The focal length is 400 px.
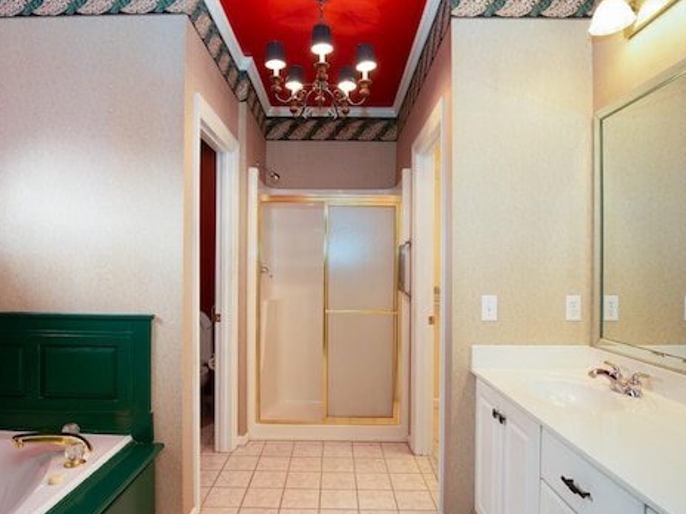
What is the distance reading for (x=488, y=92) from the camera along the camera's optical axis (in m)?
1.92

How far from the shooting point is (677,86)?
1.48 m

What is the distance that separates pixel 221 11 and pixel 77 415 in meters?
2.25

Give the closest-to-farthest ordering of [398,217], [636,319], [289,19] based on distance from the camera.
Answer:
1. [636,319]
2. [289,19]
3. [398,217]

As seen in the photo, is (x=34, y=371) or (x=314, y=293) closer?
(x=34, y=371)

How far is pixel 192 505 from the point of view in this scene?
6.53ft

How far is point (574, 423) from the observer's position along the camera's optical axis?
4.09ft

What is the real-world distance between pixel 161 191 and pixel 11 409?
4.27 feet

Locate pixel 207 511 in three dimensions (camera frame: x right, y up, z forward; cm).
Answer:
(-73, -137, 210)

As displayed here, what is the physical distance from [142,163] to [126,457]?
1.36 m

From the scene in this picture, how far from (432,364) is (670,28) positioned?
2174mm

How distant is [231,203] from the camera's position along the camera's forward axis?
2776 millimetres

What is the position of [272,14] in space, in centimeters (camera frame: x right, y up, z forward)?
(-41, 140, 234)

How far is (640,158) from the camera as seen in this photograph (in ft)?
5.42

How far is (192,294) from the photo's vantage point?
2031 millimetres

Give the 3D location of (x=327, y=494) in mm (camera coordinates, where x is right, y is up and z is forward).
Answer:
(-92, -1383, 2291)

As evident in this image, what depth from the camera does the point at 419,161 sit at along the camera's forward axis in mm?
2790

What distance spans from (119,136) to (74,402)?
4.29 feet

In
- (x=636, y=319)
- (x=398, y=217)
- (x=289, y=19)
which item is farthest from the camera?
(x=398, y=217)

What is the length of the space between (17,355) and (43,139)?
1059mm

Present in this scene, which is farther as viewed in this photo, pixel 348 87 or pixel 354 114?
pixel 354 114

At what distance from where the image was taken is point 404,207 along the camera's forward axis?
3.04 m

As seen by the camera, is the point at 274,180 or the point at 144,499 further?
the point at 274,180
